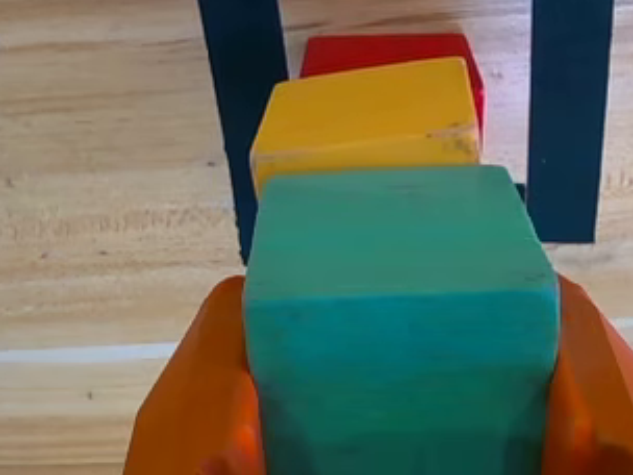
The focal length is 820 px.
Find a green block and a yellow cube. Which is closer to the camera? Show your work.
Green block: at (404, 286), depth ≈ 10.8 cm
Yellow cube: at (404, 113), depth ≈ 14.5 cm
Compare the depths: 10.8 < 14.5
Answer: green block
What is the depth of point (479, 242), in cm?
11.6
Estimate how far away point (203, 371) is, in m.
0.115
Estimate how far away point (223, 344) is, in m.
0.121
